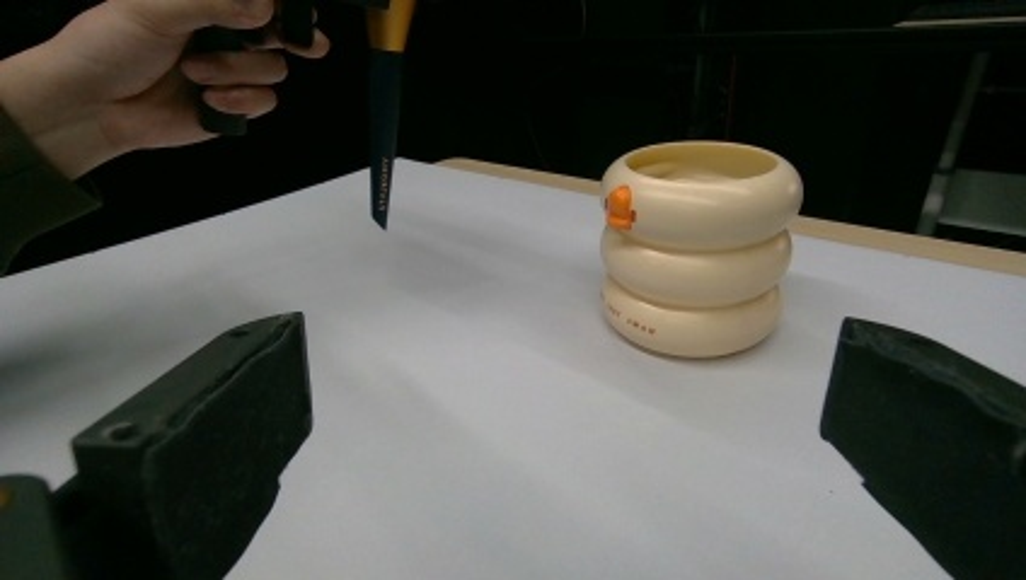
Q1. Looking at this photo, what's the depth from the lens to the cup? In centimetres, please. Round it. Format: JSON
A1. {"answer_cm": 24}

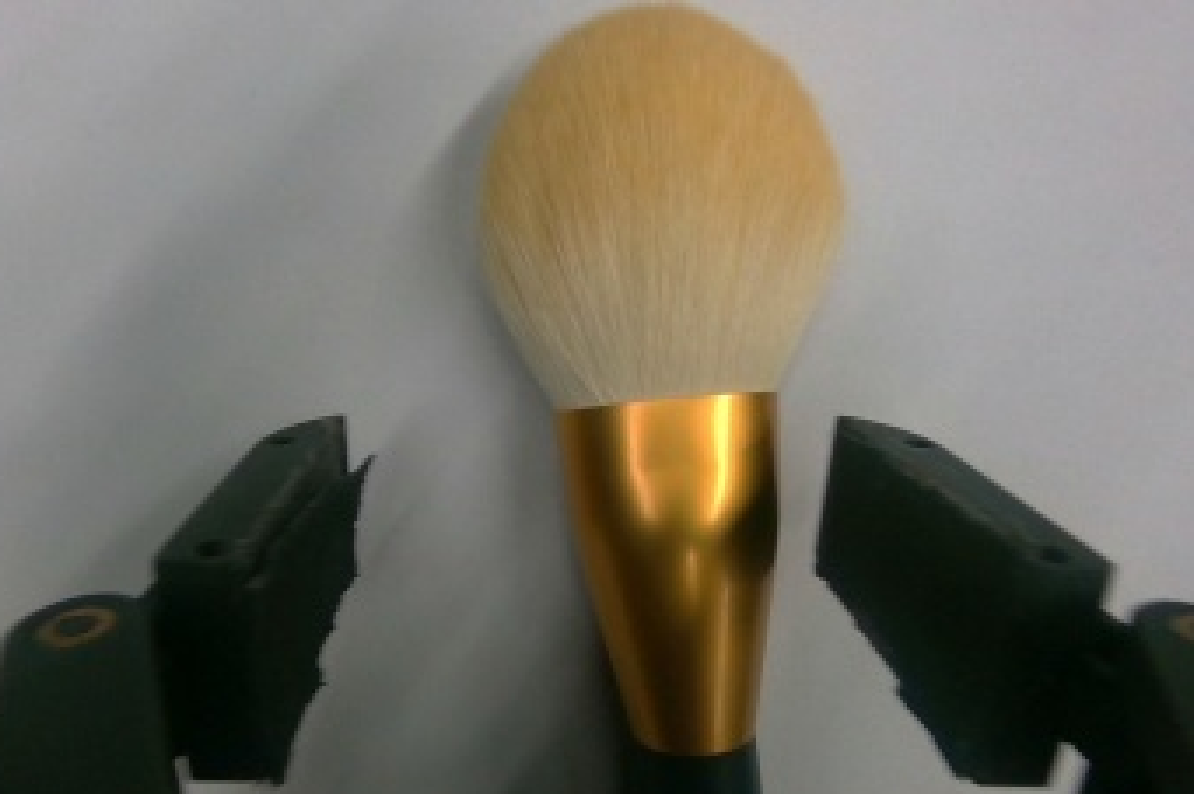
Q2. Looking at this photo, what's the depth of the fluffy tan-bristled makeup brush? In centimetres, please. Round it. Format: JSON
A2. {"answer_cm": 9}

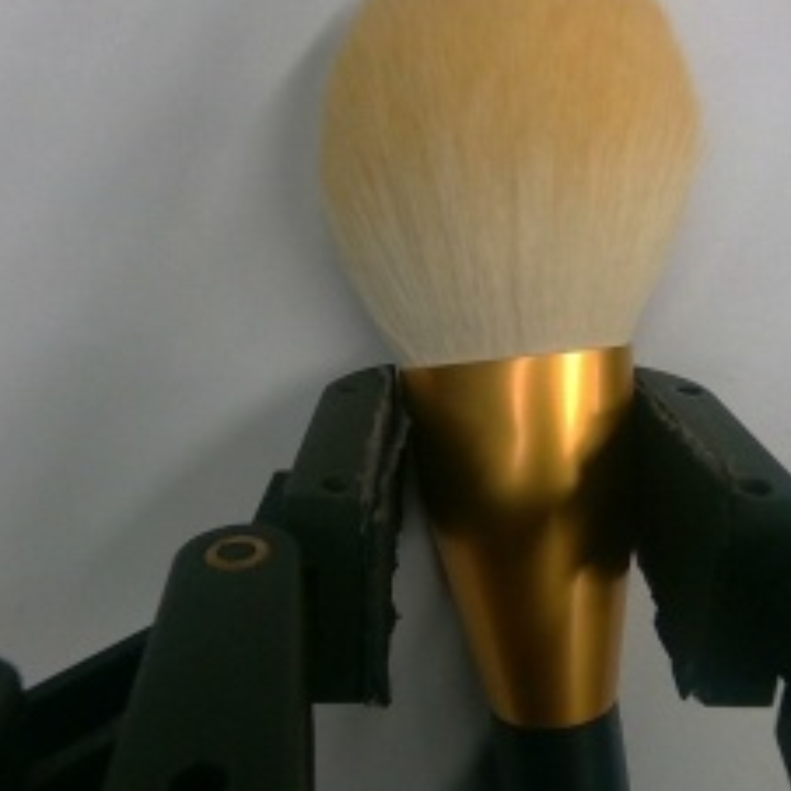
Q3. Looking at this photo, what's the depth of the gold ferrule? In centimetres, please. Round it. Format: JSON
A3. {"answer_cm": 8}

